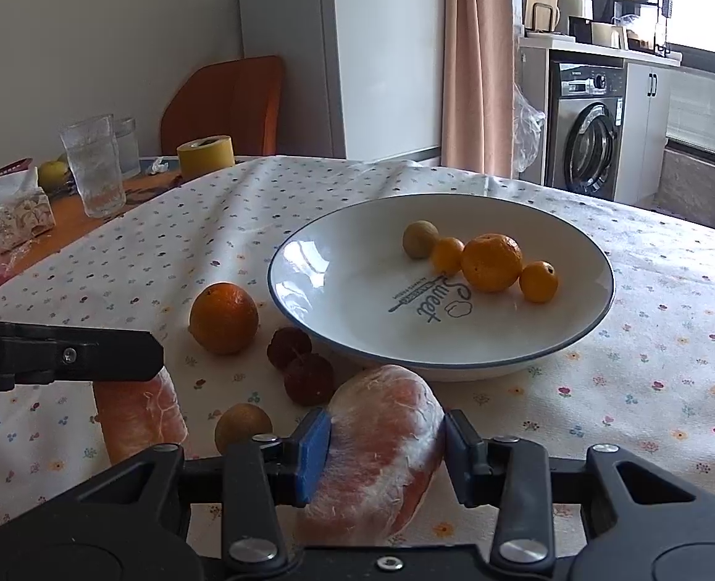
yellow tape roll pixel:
(206, 153)
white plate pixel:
(351, 283)
